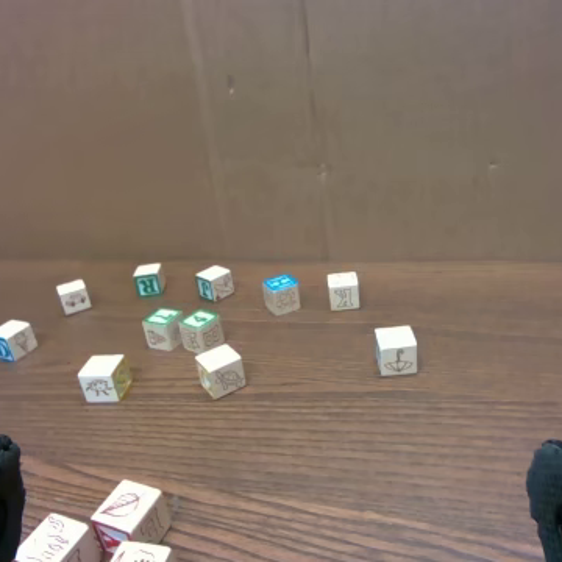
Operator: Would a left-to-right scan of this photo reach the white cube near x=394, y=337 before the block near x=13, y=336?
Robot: no
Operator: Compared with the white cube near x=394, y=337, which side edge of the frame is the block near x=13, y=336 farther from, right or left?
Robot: right
